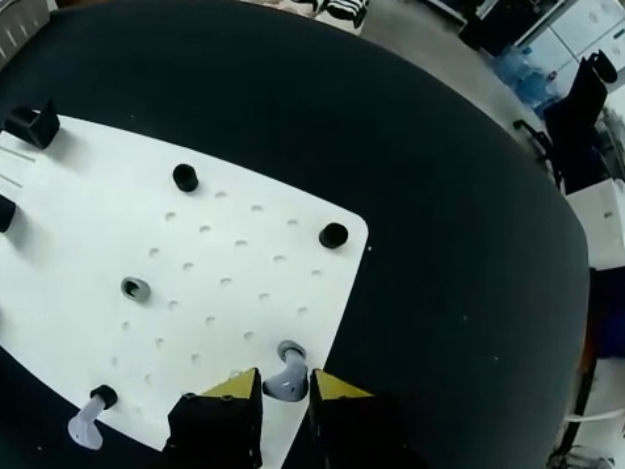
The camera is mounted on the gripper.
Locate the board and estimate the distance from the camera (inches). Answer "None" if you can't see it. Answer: (191, 246), 5.0 inches
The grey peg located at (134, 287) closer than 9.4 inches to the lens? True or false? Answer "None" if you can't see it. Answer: True
